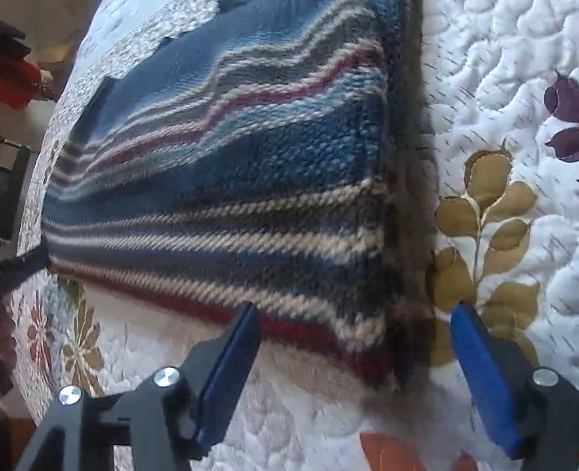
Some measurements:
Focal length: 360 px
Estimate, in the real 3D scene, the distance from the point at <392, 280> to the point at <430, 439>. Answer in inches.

About 2.8 inches.

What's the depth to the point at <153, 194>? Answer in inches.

About 9.3 inches.

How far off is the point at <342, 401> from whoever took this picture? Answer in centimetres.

About 14.7 centimetres.

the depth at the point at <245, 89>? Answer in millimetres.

About 192 millimetres.

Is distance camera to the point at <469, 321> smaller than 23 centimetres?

Yes.

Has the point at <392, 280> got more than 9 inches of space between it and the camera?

No.

